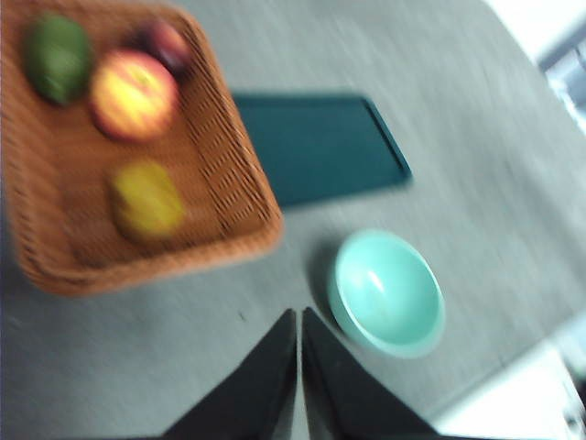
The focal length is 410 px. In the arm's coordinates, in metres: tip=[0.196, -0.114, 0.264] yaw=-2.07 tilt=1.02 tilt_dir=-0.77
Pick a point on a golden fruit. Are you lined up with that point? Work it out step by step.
Golden fruit: at (147, 199)
Spot straight below the gripper: (172, 436)
Error right in the image ≈ -0.056 m
Error up in the image ≈ 0.156 m
Image right, in the arm's axes = (cos(yaw), sin(yaw)) = (cos(-2.07), sin(-2.07)) = (-0.479, -0.878)
Image up, in the arm's axes = (-sin(yaw), cos(yaw)) = (0.878, -0.479)
Move = error right * image right + error up * image up = -0.056 * (-0.479, -0.878) + 0.156 * (0.878, -0.479) = (0.164, -0.026) m
Goal = tip + move = (0.196, -0.114) + (0.164, -0.026) = (0.360, -0.140) m
Length of the move = sqrt(0.164^2 + (-0.026)^2) = 0.166 m
Lined up (within 0.02 m)? 0.166 >= 0.02, so no
